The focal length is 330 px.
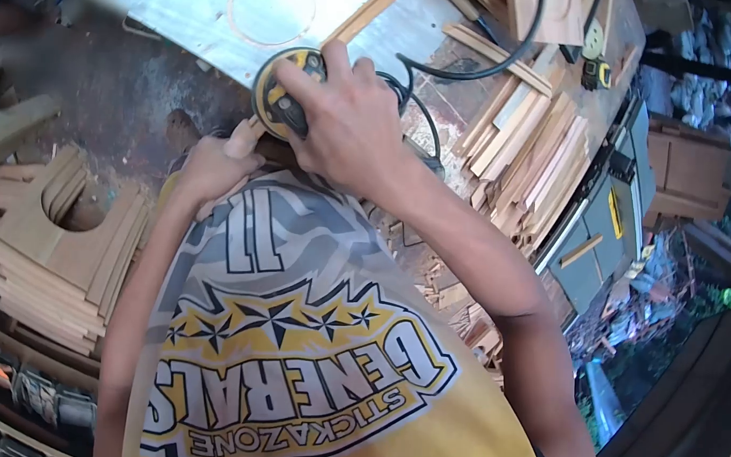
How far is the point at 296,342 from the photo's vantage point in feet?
0.763

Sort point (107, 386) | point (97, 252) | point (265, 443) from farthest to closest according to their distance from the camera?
point (97, 252), point (107, 386), point (265, 443)

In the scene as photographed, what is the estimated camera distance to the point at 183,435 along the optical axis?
14.2 cm

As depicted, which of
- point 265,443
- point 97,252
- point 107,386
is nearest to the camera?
point 265,443

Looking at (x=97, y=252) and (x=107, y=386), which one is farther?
(x=97, y=252)

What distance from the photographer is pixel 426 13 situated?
408 mm

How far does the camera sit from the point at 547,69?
49.6cm

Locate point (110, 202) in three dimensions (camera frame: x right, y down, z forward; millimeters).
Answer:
(-995, -105, 1009)

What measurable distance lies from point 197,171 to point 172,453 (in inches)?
11.75

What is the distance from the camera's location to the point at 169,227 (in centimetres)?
30.7

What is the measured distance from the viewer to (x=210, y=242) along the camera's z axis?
294 mm

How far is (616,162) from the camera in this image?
0.762 meters

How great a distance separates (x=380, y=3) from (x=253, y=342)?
42.3 centimetres

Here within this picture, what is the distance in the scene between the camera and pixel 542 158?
1.707 feet

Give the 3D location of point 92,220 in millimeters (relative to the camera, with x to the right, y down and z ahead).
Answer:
(-1120, -32, 1017)

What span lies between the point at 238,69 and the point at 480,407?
43.1 cm

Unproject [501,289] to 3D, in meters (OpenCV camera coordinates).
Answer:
(0.134, 0.058, 0.299)

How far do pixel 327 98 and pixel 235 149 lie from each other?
180 mm

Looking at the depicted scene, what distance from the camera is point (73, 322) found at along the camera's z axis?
615 mm

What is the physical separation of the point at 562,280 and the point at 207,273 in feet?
3.207

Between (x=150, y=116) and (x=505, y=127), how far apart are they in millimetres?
1141

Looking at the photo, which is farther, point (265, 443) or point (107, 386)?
point (107, 386)
